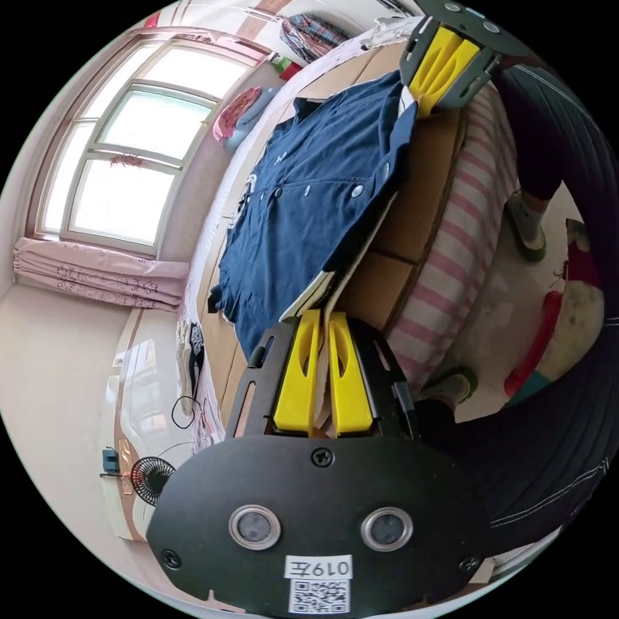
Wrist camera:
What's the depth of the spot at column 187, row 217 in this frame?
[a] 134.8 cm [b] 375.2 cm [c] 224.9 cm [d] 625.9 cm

c

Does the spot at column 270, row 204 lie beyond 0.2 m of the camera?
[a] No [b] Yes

b

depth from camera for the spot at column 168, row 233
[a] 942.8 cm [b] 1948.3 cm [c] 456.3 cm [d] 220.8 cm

d

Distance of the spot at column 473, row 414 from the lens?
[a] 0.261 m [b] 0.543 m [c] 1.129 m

b

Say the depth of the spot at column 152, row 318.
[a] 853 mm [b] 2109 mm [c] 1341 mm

b

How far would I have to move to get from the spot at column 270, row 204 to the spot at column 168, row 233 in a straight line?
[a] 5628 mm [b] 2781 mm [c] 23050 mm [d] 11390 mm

b

